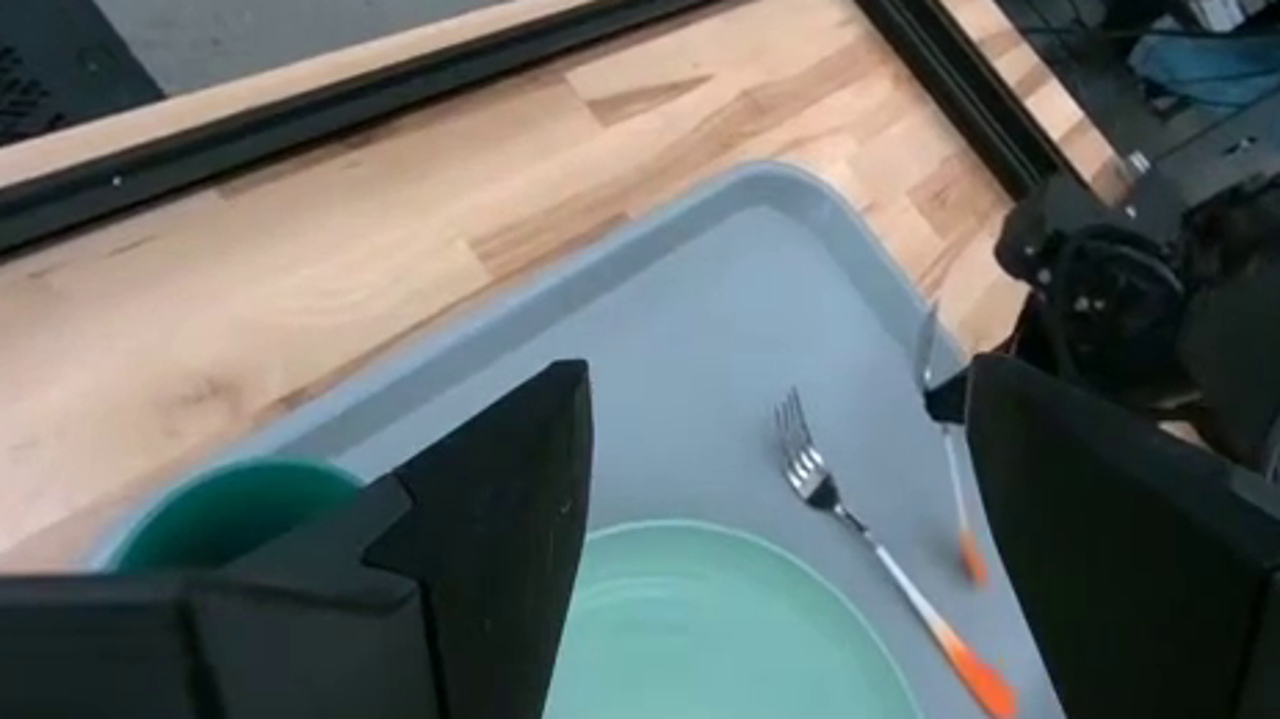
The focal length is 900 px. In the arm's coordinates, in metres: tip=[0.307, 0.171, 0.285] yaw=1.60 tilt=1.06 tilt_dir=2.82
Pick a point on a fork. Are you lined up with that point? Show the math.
Fork: at (808, 471)
Going straight down, the gripper lands at: (298, 702)
Offset right in the image: about 0.227 m
Offset up in the image: about 0.126 m
Image right, in the arm's axes = (cos(yaw), sin(yaw)) = (cos(1.60), sin(1.60)) = (-0.029, 1.000)
Image up, in the arm's axes = (-sin(yaw), cos(yaw)) = (-1.000, -0.029)
Move = offset right * image right + offset up * image up = 0.227 * (-0.029, 1.000) + 0.126 * (-1.000, -0.029) = (-0.133, 0.223) m
Target = tip + move = (0.307, 0.171) + (-0.133, 0.223) = (0.174, 0.394) m
Distance to move = sqrt((-0.133)^2 + 0.223^2) = 0.260 m
Lined up (within 0.02 m)? 0.260 >= 0.02, so no
